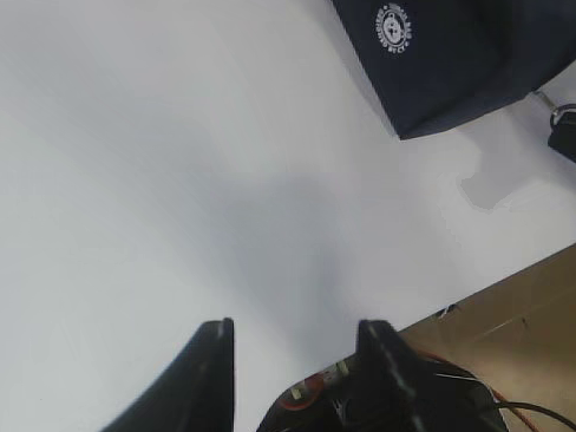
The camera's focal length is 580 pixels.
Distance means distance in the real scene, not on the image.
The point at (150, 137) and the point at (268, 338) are 6 inches apart.
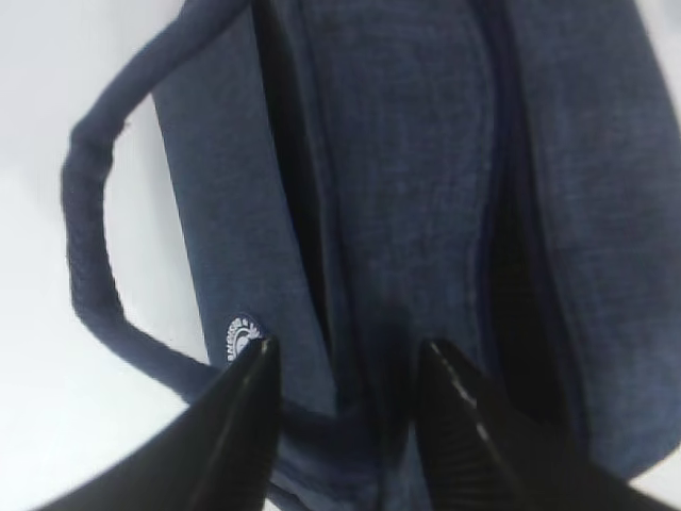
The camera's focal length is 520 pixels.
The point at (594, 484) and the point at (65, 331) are 9 inches apart.
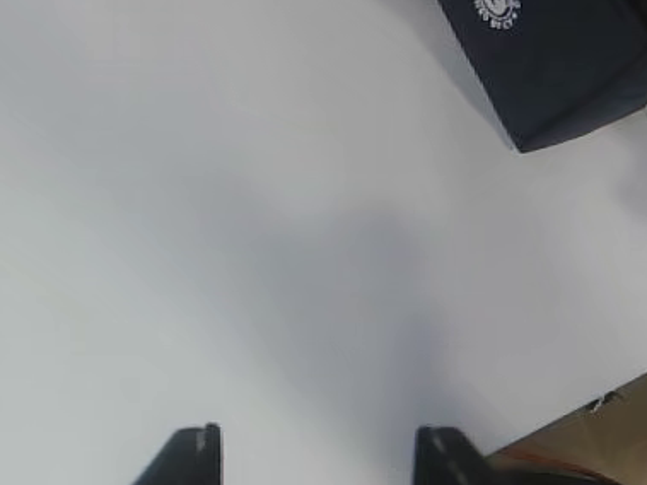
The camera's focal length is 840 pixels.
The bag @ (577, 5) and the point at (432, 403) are 7 inches apart.
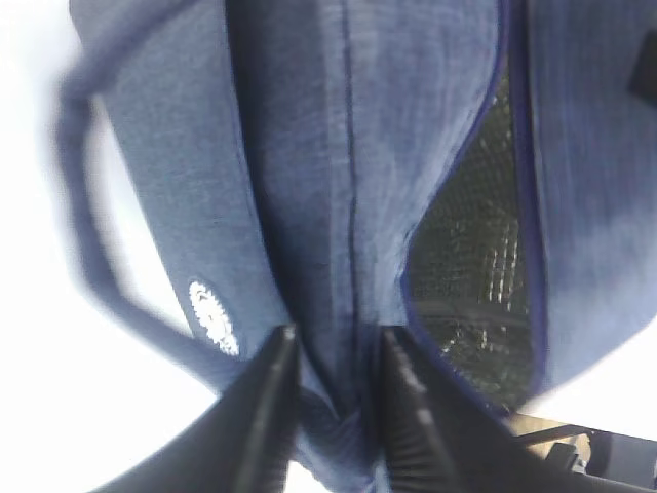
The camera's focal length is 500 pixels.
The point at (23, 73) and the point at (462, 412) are 7 inches apart.
